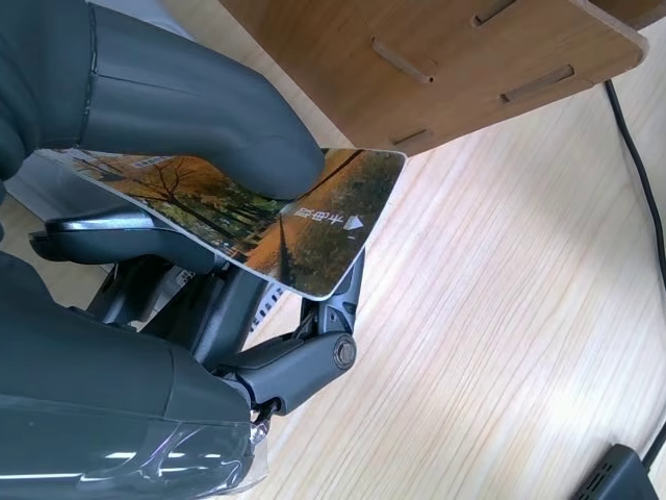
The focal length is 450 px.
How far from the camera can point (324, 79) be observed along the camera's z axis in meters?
0.200

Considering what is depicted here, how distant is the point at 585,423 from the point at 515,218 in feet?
0.480

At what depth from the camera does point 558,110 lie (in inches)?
11.97

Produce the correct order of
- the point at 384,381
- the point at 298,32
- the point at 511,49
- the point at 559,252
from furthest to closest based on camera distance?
1. the point at 559,252
2. the point at 384,381
3. the point at 298,32
4. the point at 511,49

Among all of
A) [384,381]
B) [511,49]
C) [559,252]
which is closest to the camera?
[511,49]

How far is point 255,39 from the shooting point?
209 millimetres

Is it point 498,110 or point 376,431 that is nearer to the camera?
point 498,110

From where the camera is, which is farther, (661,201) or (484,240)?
(661,201)

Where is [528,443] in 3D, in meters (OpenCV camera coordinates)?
(0.120, 0.119, 0.278)

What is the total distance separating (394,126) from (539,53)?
7.2 centimetres

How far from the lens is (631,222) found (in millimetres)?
331

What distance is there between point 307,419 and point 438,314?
93mm

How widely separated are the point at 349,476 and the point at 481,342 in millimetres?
107

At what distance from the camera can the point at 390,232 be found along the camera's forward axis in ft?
0.787

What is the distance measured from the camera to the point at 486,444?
26.3 centimetres

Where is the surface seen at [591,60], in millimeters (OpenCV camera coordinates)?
(69, -50, 122)

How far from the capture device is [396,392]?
23.7 centimetres

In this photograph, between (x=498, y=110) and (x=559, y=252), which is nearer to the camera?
(x=498, y=110)

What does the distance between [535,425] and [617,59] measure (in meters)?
0.233

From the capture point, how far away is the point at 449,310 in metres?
0.255

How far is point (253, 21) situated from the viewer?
0.199 m

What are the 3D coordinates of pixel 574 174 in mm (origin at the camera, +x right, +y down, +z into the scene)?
(162, -51, 308)

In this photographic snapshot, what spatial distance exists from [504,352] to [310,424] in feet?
0.425
